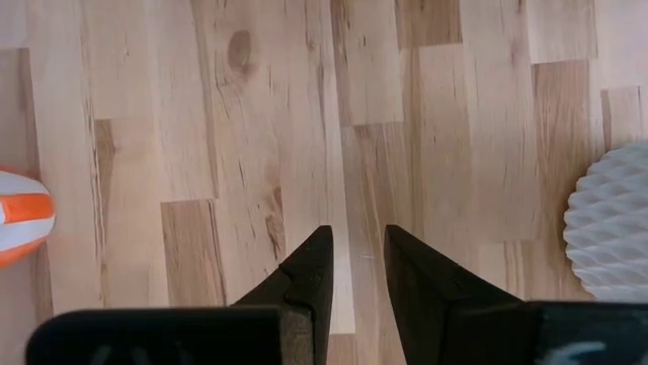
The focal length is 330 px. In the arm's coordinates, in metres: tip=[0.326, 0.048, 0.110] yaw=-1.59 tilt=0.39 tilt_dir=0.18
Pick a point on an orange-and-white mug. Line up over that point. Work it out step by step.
Orange-and-white mug: pixel (27, 216)
Spot straight below the gripper: (359, 215)
Offset right in the picture ≈ -0.174 m
Offset up in the picture ≈ 0.003 m
Picture right, in the arm's axes = (cos(yaw), sin(yaw)) = (cos(-1.59), sin(-1.59)) = (-0.019, -1.000)
Picture up, in the arm's axes = (-sin(yaw), cos(yaw)) = (1.000, -0.019)
Move = offset right × picture right + offset up × picture up = -0.174 × (-0.019, -1.000) + 0.003 × (1.000, -0.019) = (0.006, 0.174) m
Target = tip + move = (0.326, 0.048) + (0.006, 0.174) = (0.332, 0.222) m
Length of the move = √(0.006² + 0.174²) = 0.174 m
Lined up to begin with (within 0.02 m)? 0.174 ≥ 0.02, so no
